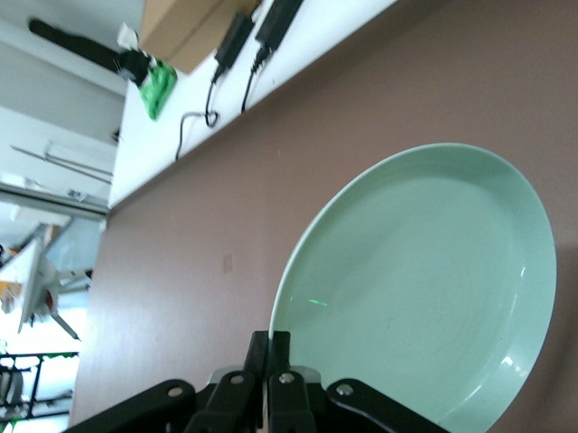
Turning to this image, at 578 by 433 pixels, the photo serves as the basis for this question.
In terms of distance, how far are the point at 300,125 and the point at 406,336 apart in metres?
0.384

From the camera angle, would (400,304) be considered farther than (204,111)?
No

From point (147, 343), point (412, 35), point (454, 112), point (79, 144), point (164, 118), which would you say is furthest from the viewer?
point (79, 144)

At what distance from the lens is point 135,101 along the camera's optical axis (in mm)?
1106

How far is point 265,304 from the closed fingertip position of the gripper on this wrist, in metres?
0.322

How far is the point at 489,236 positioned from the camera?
0.615 feet

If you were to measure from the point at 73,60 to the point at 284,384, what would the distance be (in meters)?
2.586

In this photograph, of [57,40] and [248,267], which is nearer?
[248,267]

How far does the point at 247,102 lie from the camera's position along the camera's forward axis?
2.052ft

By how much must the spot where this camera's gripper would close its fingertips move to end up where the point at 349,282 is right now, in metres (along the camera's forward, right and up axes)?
(0.007, 0.038, 0.032)

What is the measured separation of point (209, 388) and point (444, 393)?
0.460ft

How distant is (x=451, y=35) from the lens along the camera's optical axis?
0.368m

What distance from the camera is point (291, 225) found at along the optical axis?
1.570 ft

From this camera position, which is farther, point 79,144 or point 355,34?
point 79,144

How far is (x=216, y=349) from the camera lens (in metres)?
0.535

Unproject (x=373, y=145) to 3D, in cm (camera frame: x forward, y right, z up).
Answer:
(41.0, 9.6, 8.8)

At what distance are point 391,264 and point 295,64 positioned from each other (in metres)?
0.467

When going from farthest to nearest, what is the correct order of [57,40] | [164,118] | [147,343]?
1. [57,40]
2. [164,118]
3. [147,343]

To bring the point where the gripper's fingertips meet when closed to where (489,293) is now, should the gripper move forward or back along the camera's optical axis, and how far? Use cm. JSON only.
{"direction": "forward", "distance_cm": 3.0}

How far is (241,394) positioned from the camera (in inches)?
4.28

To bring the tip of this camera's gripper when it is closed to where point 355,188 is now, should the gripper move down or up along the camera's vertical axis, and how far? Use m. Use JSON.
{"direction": "up", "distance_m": 0.077}

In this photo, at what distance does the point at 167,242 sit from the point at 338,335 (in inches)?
24.62

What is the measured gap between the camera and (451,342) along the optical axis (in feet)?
0.628

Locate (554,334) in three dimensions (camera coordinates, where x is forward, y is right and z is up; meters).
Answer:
(0.256, 0.193, -0.084)

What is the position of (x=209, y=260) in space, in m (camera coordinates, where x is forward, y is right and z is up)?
(0.603, -0.143, -0.069)

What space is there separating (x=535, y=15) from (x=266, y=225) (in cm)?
37.7

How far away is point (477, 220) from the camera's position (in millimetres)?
183
